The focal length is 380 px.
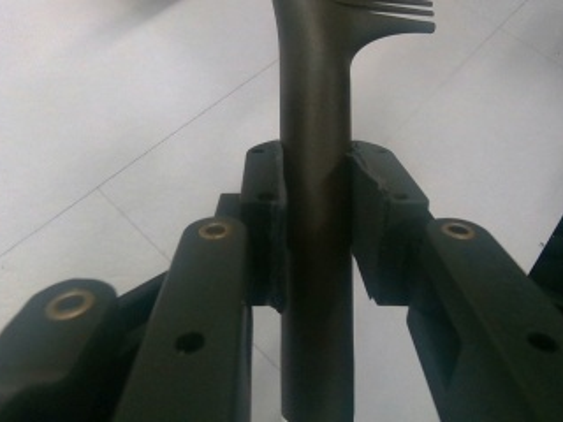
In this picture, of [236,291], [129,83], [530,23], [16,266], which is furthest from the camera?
[530,23]

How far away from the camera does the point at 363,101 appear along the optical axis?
0.811ft

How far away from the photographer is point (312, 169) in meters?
0.10

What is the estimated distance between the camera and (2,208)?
19.2 cm

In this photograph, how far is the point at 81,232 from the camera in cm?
19.1

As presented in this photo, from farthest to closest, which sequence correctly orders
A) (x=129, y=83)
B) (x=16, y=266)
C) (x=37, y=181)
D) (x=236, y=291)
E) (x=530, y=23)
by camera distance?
(x=530, y=23) > (x=129, y=83) > (x=37, y=181) > (x=16, y=266) > (x=236, y=291)

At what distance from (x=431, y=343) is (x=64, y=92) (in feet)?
0.79

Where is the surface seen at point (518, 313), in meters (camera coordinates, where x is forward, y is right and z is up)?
(0.056, 0.036, -0.016)

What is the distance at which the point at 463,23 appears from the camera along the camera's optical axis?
11.57 inches

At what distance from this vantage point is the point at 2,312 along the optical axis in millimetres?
171

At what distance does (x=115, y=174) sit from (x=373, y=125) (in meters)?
0.15

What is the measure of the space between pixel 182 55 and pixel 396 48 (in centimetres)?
15.1

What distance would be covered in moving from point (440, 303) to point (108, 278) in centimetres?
16.0

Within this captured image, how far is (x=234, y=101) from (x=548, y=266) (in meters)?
0.21

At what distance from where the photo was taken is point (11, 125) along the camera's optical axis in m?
0.21

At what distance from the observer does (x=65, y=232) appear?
0.623 ft

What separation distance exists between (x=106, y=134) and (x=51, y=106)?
3.8 centimetres

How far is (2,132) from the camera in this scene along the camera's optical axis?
21.1 centimetres

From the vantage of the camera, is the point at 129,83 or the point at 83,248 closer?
the point at 83,248

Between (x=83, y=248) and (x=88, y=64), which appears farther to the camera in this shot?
(x=88, y=64)

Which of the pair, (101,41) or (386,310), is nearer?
(386,310)

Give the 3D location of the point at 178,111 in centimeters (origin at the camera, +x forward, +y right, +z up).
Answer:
(22.9, -6.2, 6.0)

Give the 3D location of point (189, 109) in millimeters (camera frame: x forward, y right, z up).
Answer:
(230, -55, 61)
